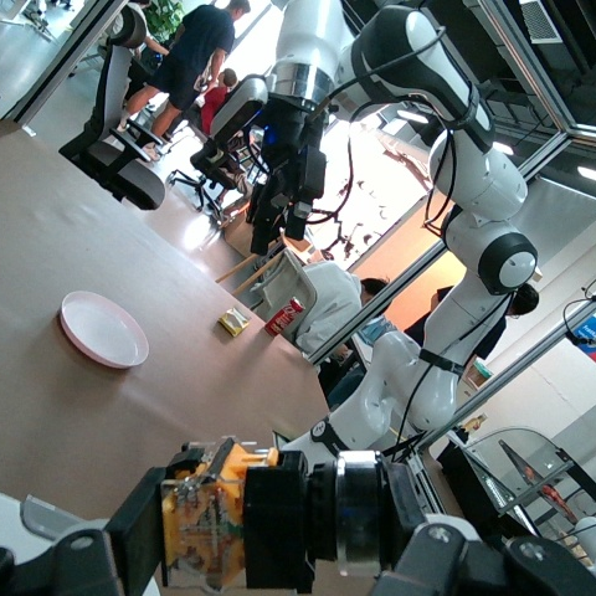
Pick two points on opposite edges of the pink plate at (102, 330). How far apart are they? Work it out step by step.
Actual size ≈ 19.0 cm
Opposite edges: (62, 302), (144, 360)
Size in pixels = sqrt((144 - 62)^2 + (360 - 302)^2) = 100 px
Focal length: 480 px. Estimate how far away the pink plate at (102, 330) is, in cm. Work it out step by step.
Depth = focal length * actual size / size in pixels = 480 * 19.0 / 100 = 91.2 cm
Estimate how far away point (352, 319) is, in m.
1.844
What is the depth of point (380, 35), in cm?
60.2
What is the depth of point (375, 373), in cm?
107.6
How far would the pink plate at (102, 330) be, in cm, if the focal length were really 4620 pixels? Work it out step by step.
Depth = focal length * actual size / size in pixels = 4620 * 19.0 / 100 = 877.8 cm
